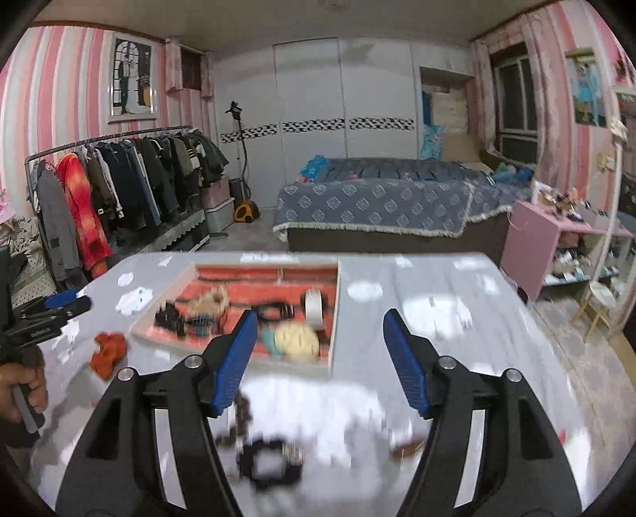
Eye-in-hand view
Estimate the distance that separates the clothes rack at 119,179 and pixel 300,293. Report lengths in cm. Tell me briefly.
Looks like 167 cm.
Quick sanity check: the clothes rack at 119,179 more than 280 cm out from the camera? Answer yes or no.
no
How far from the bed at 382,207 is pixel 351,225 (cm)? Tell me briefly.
I'd say 23 cm.
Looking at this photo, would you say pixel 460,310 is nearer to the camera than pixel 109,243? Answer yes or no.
yes
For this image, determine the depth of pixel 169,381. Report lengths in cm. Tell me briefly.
Around 6 cm.
